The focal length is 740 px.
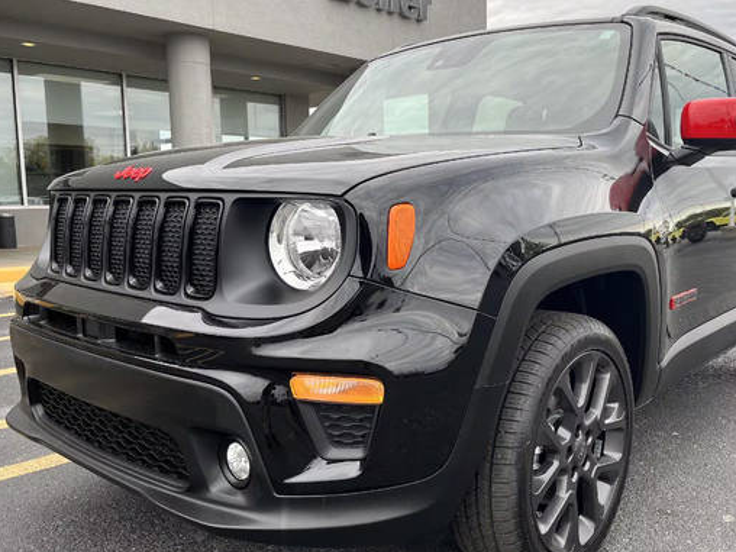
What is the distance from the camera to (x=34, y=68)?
1417cm

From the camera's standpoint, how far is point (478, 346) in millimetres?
1767

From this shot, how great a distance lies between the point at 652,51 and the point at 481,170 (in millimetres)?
1283

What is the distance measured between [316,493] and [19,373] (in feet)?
4.47

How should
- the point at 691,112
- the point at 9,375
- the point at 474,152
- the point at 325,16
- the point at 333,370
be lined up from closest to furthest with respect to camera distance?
1. the point at 333,370
2. the point at 474,152
3. the point at 691,112
4. the point at 9,375
5. the point at 325,16

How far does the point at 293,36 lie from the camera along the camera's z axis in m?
14.3

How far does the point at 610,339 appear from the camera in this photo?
2.21m

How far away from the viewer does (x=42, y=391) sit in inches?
94.6

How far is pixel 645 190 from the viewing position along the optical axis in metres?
2.45

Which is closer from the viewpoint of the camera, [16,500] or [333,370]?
[333,370]

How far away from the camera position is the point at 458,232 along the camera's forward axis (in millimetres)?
1802

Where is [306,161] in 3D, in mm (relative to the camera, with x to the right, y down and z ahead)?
(-163, -305, 1972)

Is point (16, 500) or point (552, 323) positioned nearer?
point (552, 323)

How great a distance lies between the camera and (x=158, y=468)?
78.3 inches

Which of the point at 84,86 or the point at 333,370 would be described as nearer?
the point at 333,370

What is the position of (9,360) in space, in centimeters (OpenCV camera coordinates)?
(-243, 57, 512)

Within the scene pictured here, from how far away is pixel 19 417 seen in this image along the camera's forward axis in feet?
8.13

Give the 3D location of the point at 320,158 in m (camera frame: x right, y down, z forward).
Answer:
(-0.13, -0.32, 2.01)

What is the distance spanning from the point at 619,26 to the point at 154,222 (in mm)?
1976

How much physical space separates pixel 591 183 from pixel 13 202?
14.0 meters

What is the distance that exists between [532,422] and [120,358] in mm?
1071

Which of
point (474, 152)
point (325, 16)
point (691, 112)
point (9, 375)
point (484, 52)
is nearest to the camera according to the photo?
point (474, 152)

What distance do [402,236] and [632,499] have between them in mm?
1606
